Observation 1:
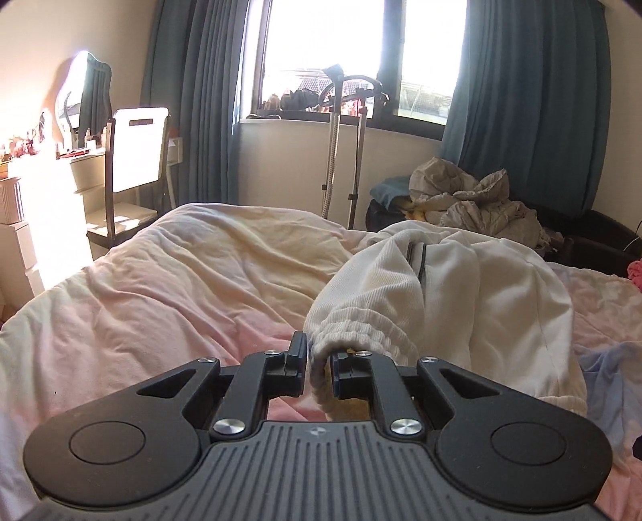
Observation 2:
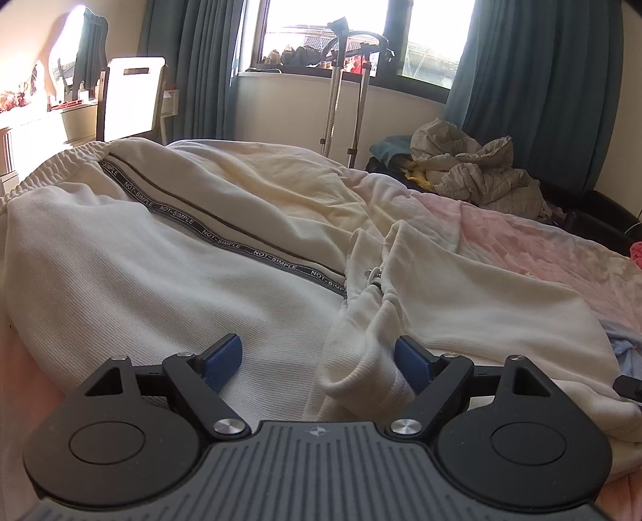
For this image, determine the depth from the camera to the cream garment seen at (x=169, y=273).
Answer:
The camera sees the cream garment seen at (x=169, y=273) at a depth of 16.9 cm.
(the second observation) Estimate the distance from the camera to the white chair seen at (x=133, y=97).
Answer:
The camera sees the white chair seen at (x=133, y=97) at a depth of 88.1 cm.
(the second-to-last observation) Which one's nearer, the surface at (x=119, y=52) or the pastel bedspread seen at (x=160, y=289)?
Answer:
Comparing how far the surface at (x=119, y=52) and the pastel bedspread seen at (x=160, y=289) are from the camera, the nearer is the pastel bedspread seen at (x=160, y=289).
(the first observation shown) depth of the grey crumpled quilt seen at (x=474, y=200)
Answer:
The distance from the camera to the grey crumpled quilt seen at (x=474, y=200) is 114.6 cm.
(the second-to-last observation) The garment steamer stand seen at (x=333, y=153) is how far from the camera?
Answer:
The garment steamer stand seen at (x=333, y=153) has a depth from the camera of 126.3 cm.
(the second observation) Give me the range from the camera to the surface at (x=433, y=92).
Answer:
In camera coordinates, the surface at (x=433, y=92) has a depth of 138.7 cm.
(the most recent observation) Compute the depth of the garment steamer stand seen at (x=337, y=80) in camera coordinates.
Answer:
The camera is separated from the garment steamer stand seen at (x=337, y=80) by 112.4 cm.
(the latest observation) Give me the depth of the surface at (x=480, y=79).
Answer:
In camera coordinates, the surface at (x=480, y=79) has a depth of 115.9 cm.
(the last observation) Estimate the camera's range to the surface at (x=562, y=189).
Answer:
The z-distance from the camera to the surface at (x=562, y=189) is 137.2 cm.
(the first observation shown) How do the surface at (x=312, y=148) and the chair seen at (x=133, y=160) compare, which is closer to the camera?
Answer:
From the camera's viewpoint, the closer of the surface at (x=312, y=148) and the chair seen at (x=133, y=160) is the chair seen at (x=133, y=160).
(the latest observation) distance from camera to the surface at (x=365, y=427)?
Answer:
The image puts the surface at (x=365, y=427) at a depth of 5.9 cm.
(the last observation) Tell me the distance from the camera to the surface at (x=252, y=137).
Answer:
The surface at (x=252, y=137) lies at roughly 160.2 cm from the camera.
